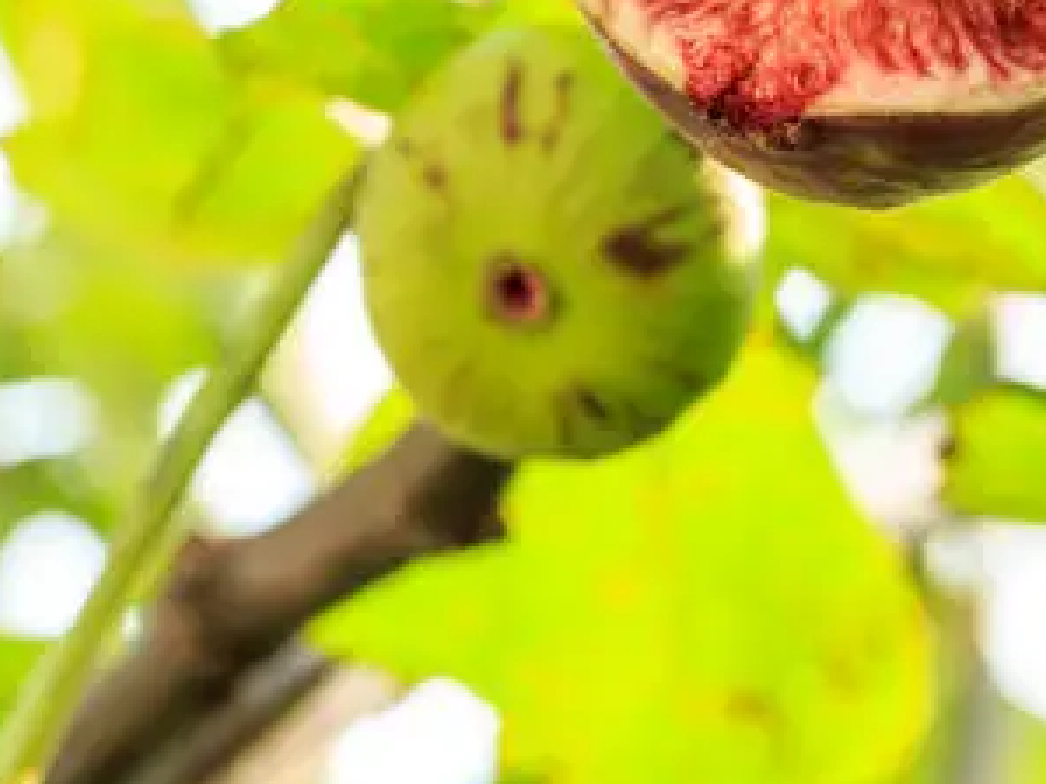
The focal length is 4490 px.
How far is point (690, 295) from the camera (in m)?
0.405
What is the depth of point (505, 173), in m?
0.403
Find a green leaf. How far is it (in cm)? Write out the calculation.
Position in the image: (680, 631)
Opposite edges: (316, 631), (925, 638)
Span in pixels = sqrt((925 - 316)**2 + (638 - 631)**2) = 609 px
Physical span ~ 6.4 cm
Depth = focal length * physical span / span in pixels = 4490 * 6.4 / 609 = 47.2 cm
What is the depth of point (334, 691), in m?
0.474
